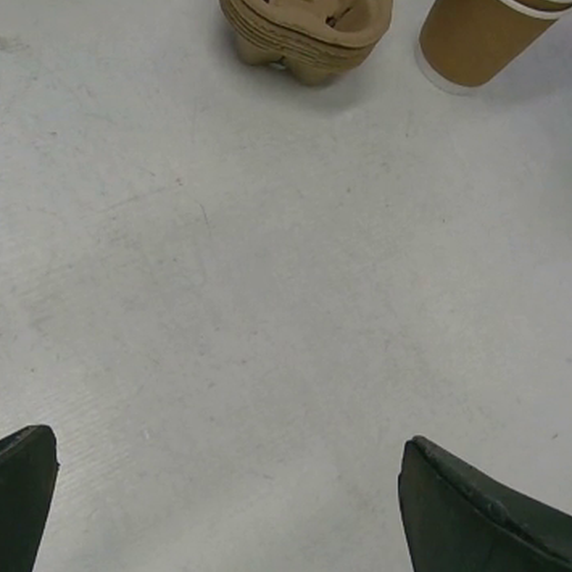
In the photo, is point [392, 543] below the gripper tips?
Yes
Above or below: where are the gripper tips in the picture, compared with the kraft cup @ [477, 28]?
Below
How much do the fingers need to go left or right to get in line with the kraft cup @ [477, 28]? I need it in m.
0.153 right
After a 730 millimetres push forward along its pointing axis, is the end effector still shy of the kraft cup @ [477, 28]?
No
